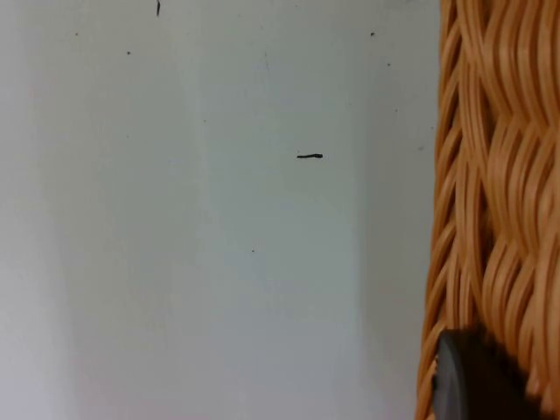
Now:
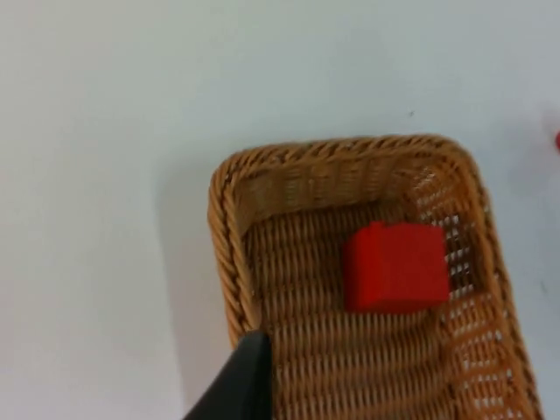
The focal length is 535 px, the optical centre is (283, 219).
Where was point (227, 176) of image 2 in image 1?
out of view
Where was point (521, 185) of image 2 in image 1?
out of view
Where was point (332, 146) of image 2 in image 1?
out of view
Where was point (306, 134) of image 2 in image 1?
out of view
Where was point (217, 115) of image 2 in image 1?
out of view
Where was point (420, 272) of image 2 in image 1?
out of view
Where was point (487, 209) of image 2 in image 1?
out of view
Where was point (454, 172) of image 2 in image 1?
out of view
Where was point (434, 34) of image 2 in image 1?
out of view
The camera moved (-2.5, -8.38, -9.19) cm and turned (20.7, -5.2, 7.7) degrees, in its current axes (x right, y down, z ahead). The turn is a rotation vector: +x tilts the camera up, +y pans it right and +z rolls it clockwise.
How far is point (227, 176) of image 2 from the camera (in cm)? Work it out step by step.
Match in image 1: out of view, so can't triangulate
Estimated depth ≈ 31.4 cm
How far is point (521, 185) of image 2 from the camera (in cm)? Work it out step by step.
Match in image 1: out of view, so can't triangulate
Estimated depth ≈ 45.6 cm
